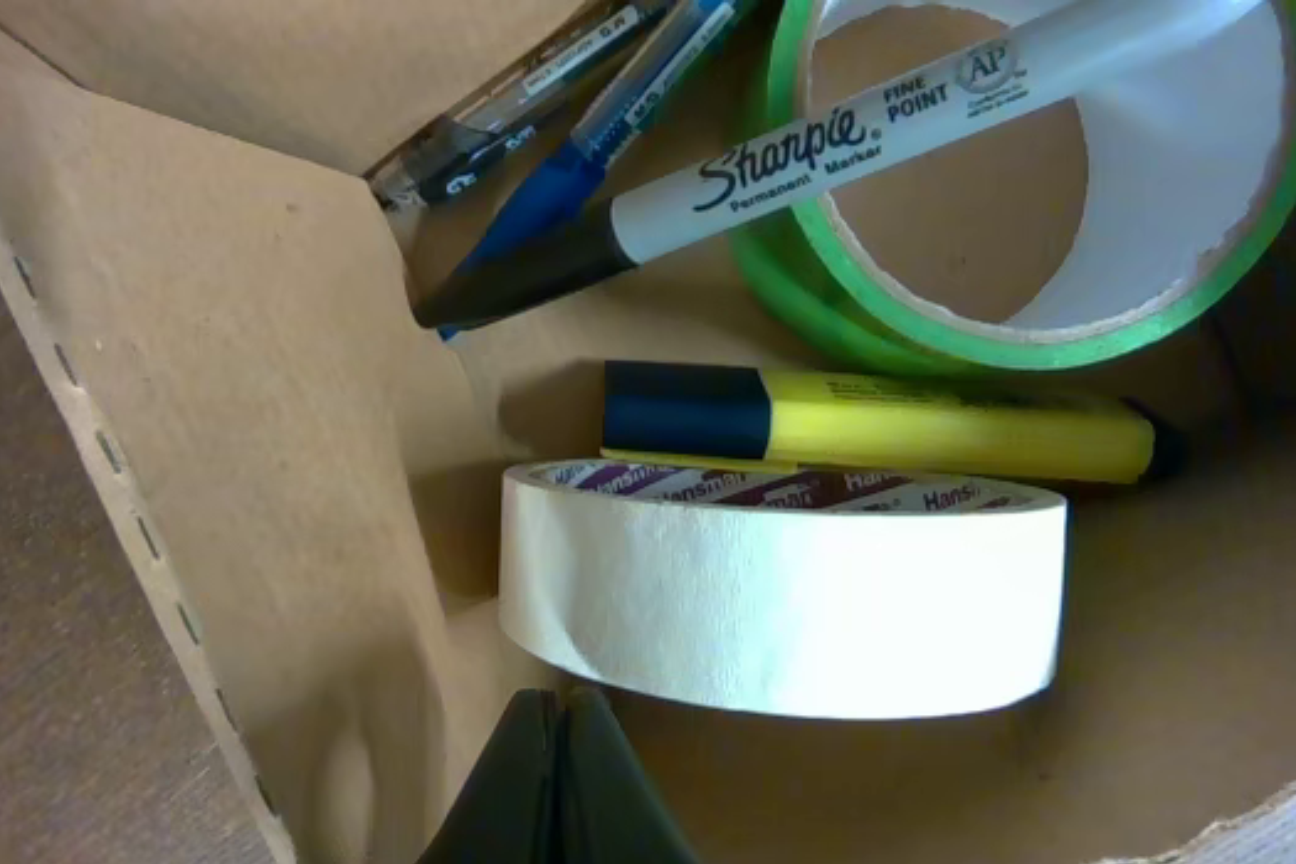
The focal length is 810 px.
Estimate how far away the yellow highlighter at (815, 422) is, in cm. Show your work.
True span ≈ 12.3 cm
Edge pixels: (605, 410), (1180, 444)
Span in the image = √((1180 − 605)² + (444 − 410)²) = 576 px
Depth = focal length × true span / span in the image = 810 × 12.3 / 576 = 17.3 cm
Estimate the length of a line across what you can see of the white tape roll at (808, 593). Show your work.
True span ≈ 7.9 cm
Edge pixels: (502, 580), (1060, 605)
Span in the image = √((1060 − 502)² + (605 − 580)²) = 559 px
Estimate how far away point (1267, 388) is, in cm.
17.1
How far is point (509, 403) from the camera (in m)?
0.18
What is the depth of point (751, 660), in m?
0.10
